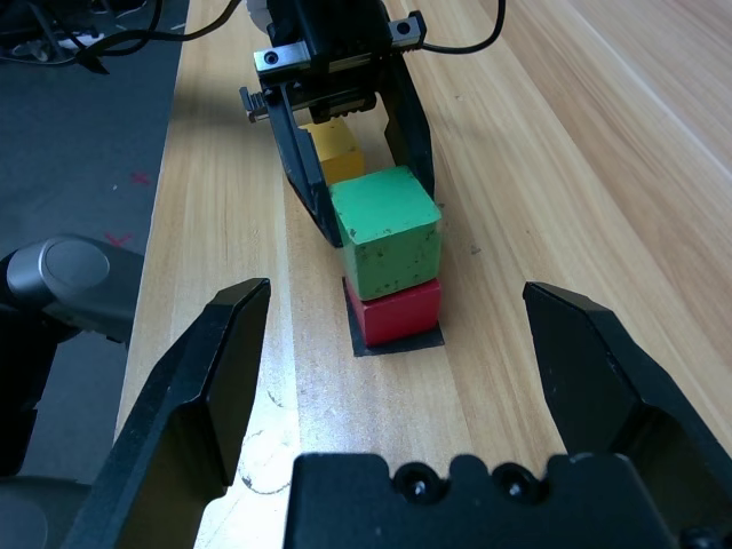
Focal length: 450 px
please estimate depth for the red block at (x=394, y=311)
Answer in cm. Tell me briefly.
The camera is 22.2 centimeters from the red block at (x=394, y=311).
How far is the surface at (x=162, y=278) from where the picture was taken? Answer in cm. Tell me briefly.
Around 27.6 centimeters.
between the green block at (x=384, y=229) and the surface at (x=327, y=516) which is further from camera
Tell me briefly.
The green block at (x=384, y=229) is the farther one.
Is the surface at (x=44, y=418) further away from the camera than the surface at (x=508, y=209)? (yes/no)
Yes.
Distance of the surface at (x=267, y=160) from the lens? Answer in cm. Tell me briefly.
Approximately 34.2 centimeters.
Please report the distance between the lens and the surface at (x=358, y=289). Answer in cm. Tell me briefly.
Roughly 20.5 centimeters.
